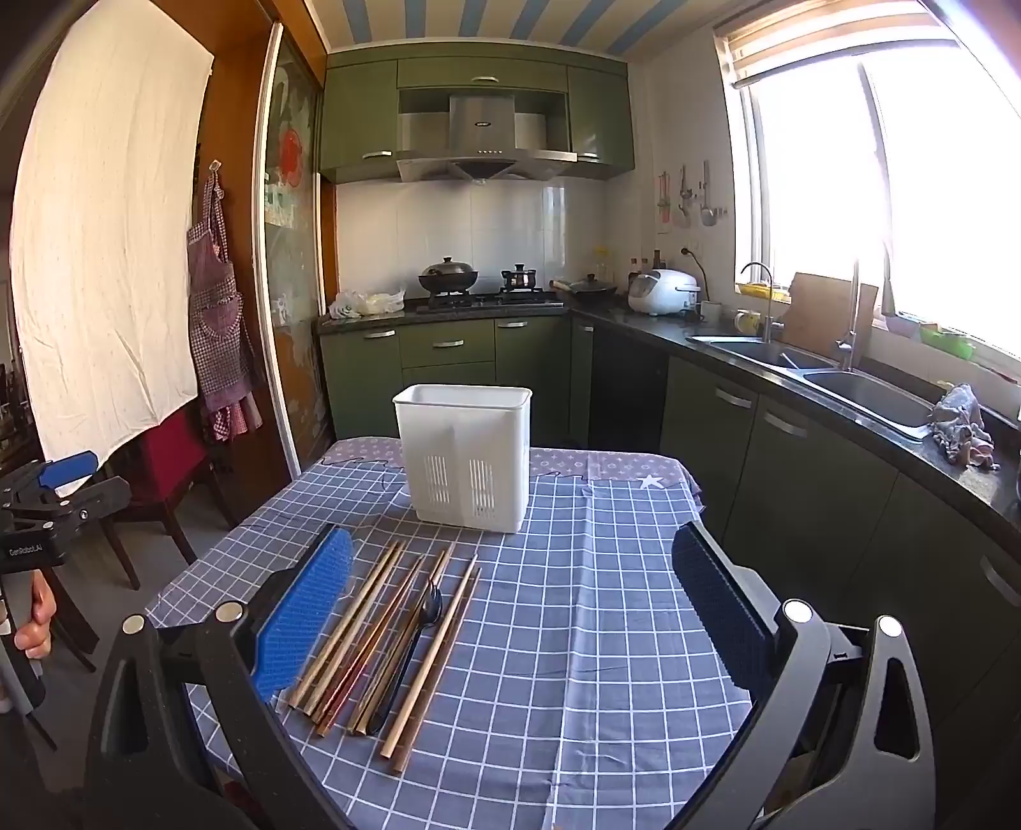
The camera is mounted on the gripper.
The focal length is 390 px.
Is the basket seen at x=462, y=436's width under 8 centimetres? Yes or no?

no

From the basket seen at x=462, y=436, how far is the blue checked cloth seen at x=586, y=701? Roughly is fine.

distance from the basket seen at x=462, y=436 to the blue checked cloth seen at x=586, y=701 is roughly 27 centimetres

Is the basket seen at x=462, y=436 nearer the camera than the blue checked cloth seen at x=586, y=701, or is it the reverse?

Between the basket seen at x=462, y=436 and the blue checked cloth seen at x=586, y=701, the one that comes first in depth is the blue checked cloth.

